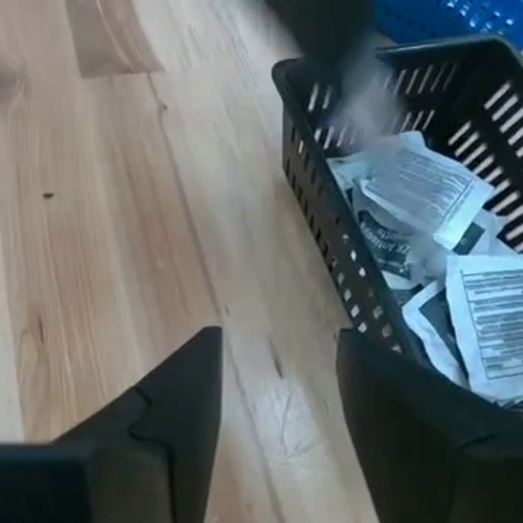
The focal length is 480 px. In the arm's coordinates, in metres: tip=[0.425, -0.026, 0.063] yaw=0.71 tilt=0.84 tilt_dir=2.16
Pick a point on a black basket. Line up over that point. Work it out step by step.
Black basket: pixel (487, 114)
Going straight down, the gripper lands at: (239, 404)
Error right in the image ≈ 0.109 m
Error up in the image ≈ 0.124 m
Image right, in the arm's axes = (cos(yaw), sin(yaw)) = (cos(0.71), sin(0.71)) = (0.758, 0.652)
Image up, in the arm's axes = (-sin(yaw), cos(yaw)) = (-0.652, 0.758)
Move = error right × image right + error up × image up = 0.109 × (0.758, 0.652) + 0.124 × (-0.652, 0.758) = (0.002, 0.165) m
New position = tip + move = (0.425, -0.026) + (0.002, 0.165) = (0.427, 0.139) m
Length of the move = √(0.002² + 0.165²) = 0.165 m
Already lined up (within 0.02 m)? 0.165 ≥ 0.02, so no
